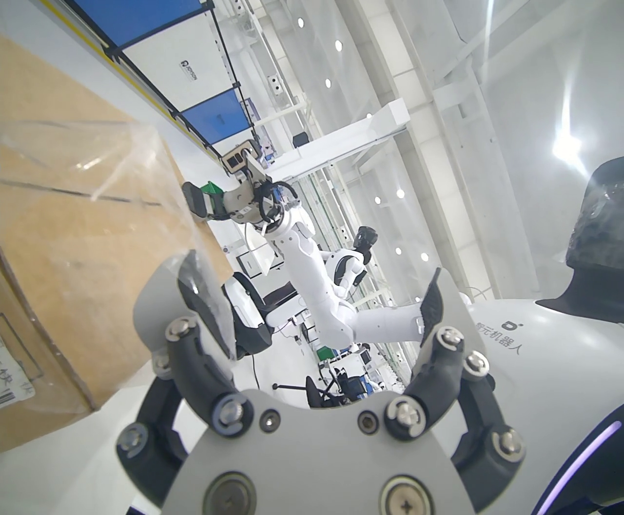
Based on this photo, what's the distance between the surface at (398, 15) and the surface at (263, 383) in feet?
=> 22.5
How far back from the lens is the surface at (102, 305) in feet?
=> 0.4
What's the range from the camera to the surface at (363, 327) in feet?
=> 2.0
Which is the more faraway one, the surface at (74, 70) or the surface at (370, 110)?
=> surface at (370, 110)
